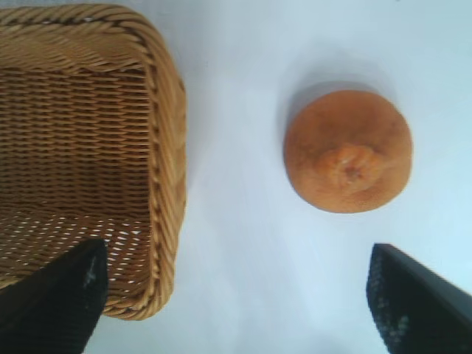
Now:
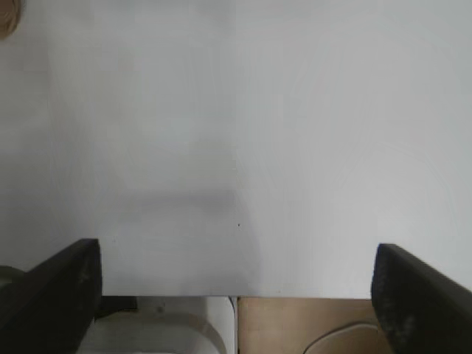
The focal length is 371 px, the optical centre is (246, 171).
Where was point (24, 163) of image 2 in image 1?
[175, 335]
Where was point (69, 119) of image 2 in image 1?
[215, 313]
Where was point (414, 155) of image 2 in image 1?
out of view
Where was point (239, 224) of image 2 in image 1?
out of view
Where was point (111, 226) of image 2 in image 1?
out of view
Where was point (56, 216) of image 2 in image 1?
out of view
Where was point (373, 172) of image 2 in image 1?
out of view
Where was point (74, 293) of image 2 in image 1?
on the gripper
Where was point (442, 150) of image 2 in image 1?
out of view
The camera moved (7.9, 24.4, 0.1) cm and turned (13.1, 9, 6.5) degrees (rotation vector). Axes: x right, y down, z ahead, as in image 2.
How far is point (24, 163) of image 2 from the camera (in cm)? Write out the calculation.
Match in image 1: (175, 335)
Lens distortion: small
Corrected for the turn = (175, 335) rotated by (-13.1, -9, -6.5) degrees = (125, 473)
Disparity in y = 473 - 163 = 310 px
Pixels from centre = 473 - 171 = 302 px
Depth = (focal length × move down - pixels from centre × move ahead) / disparity = (371 × 24.4 - 302 × 0.1) / 310 = (9052.4 - 30.2) / 310 = 9022.2 / 310 = 29.1 cm
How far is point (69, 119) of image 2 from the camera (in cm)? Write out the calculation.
Match in image 1: (215, 313)
Lens distortion: small
Corrected for the turn = (215, 313) rotated by (-13.1, -9, -6.5) degrees = (171, 434)
Disparity in y = 434 - 119 = 315 px
Pixels from centre = 434 - 171 = 263 px
Depth = (focal length × move down - pixels from centre × move ahead) / disparity = (371 × 24.4 - 263 × 0.1) / 315 = (9052.4 - 26.3) / 315 = 9026.1 / 315 = 28.7 cm
